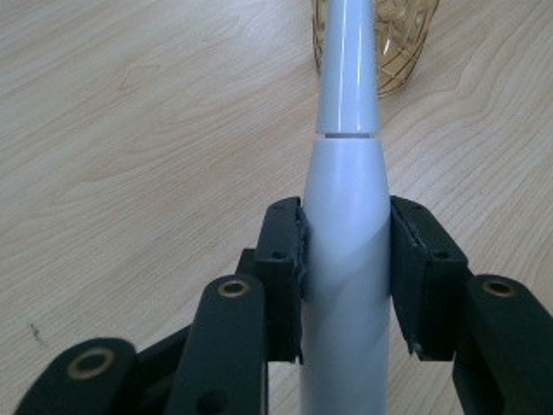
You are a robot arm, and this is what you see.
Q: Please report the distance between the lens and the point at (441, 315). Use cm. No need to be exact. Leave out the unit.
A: 7
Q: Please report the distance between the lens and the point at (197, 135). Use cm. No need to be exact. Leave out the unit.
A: 25
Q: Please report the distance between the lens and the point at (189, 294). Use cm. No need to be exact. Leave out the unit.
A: 20
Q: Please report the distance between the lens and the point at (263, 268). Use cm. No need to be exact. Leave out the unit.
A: 8
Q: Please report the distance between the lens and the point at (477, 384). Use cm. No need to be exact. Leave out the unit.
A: 7
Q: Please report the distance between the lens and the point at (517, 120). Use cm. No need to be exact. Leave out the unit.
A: 23
